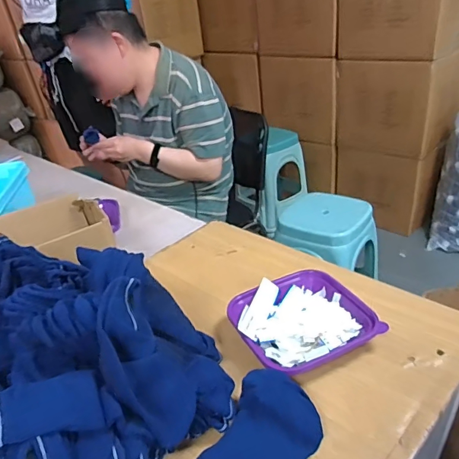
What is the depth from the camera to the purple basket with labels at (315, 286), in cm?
63.9
